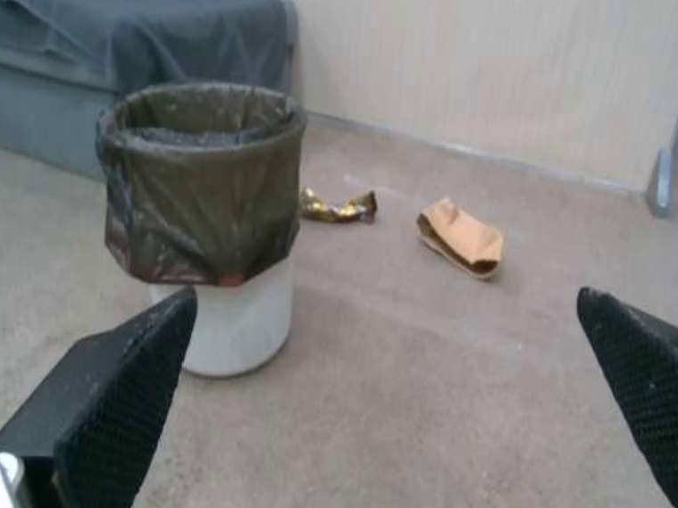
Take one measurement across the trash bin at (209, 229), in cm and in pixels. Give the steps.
Actual size ≈ 20.3 cm
Endpoints: (107, 222), (295, 235)
Size in the image = √((295 - 107)² + (235 - 222)²) = 188 px
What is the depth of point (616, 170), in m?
1.326
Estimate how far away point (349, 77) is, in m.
1.547
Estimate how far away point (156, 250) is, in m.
0.446
